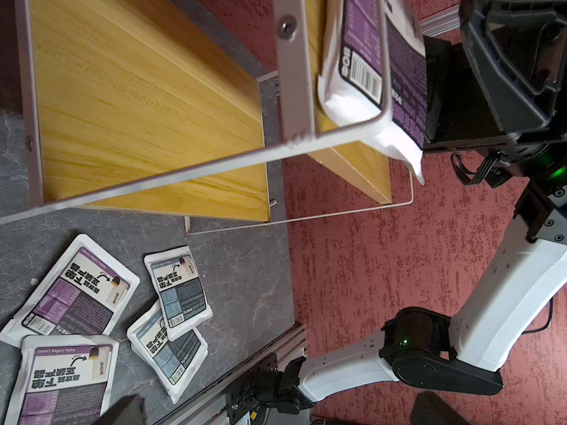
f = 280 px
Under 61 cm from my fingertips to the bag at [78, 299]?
Yes.
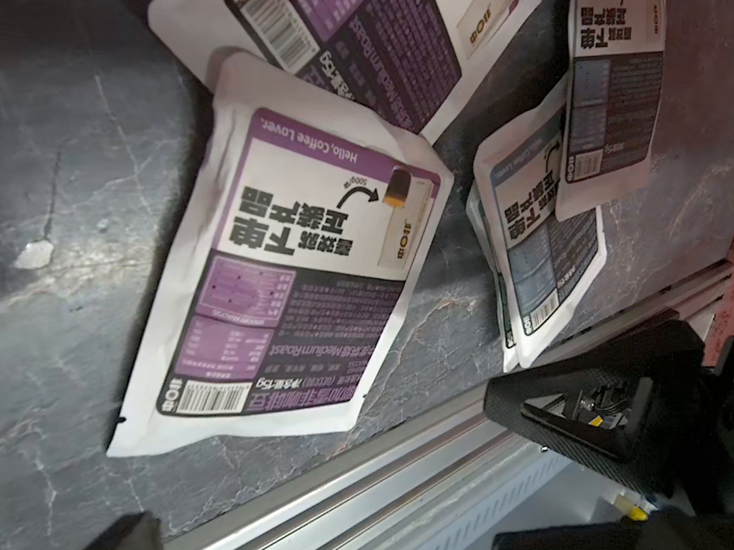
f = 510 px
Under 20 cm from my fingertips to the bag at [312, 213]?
Yes.
